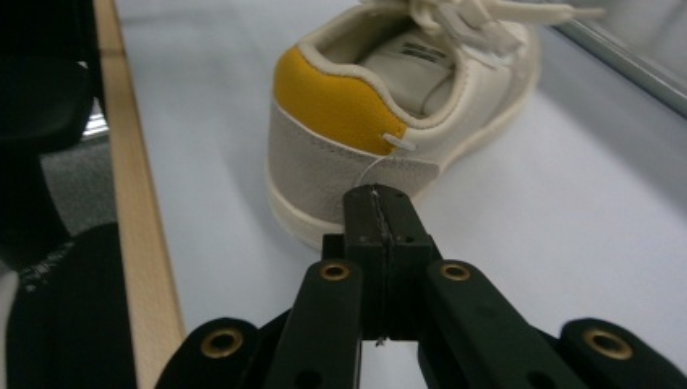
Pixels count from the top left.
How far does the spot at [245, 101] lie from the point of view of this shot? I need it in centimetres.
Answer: Its depth is about 19.2 cm.
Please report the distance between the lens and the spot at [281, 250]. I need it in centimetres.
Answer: Approximately 14.1 cm.
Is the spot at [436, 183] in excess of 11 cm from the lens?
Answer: yes
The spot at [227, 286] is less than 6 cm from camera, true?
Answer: no
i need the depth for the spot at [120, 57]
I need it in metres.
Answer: Estimated at 0.217 m.
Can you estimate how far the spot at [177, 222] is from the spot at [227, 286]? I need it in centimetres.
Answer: Straight line: 3.8 cm.
